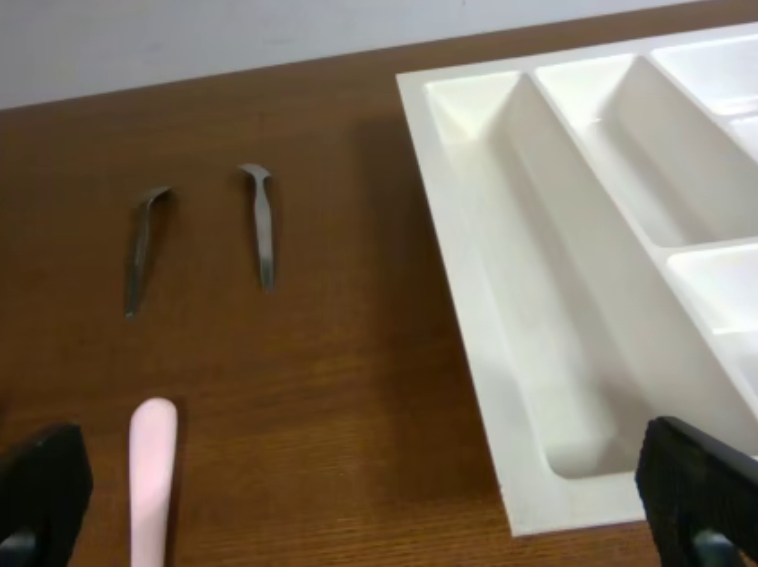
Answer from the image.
Q1. To remove the pink handle at (153,420) from the shot by discarding one half, left or right, which half goes? Return JSON.
A1. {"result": "left"}

Q2. With 12 o'clock as straight ahead, which is closer to the direction of the pink handle at (153,420) for a viewer in front of the camera looking back at it: 3 o'clock or 9 o'clock? Return JSON.
A2. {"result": "3 o'clock"}

